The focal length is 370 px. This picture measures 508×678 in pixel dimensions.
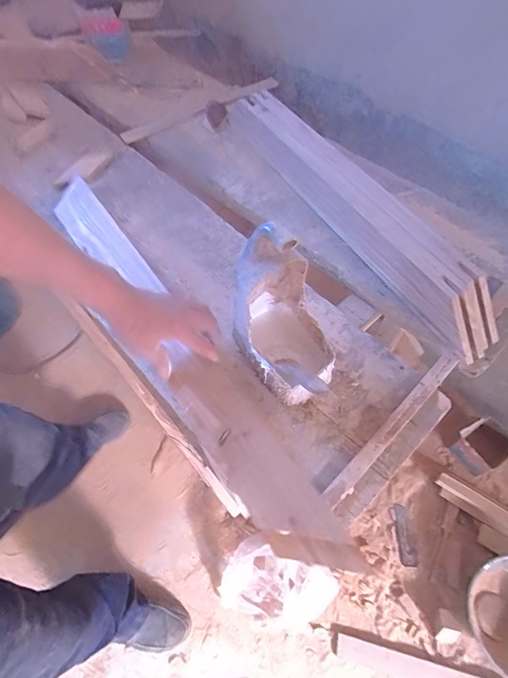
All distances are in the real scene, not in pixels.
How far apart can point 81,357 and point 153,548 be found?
0.688m

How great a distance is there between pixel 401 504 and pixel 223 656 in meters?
0.617

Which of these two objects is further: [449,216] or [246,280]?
[449,216]

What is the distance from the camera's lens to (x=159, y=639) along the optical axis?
89.5 centimetres

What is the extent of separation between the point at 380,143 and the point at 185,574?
4.361 ft

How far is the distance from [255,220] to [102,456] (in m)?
0.886

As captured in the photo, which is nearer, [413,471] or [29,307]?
[413,471]

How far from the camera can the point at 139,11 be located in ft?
3.845

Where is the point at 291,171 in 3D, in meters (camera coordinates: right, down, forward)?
(0.077, -0.342, 0.749)

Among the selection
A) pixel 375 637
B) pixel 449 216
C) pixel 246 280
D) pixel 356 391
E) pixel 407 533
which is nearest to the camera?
pixel 246 280

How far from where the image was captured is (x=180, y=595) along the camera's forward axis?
3.210 feet

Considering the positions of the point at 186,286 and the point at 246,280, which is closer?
the point at 246,280

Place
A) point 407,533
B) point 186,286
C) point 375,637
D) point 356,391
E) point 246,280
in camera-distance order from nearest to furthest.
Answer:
point 246,280, point 356,391, point 186,286, point 375,637, point 407,533

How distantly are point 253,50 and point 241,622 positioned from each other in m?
1.702

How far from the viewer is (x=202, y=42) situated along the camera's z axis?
138.6 centimetres

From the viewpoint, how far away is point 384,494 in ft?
3.571

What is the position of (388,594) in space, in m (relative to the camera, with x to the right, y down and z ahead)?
(0.354, 0.671, 0.966)

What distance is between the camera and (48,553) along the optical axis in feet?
3.430

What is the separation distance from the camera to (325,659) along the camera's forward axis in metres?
0.901

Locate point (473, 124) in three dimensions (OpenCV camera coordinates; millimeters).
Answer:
(442, -430, 739)

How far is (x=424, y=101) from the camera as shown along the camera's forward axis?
2.593ft

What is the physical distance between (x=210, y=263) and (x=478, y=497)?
3.335 ft

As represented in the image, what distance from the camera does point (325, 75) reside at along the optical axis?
103.5 cm
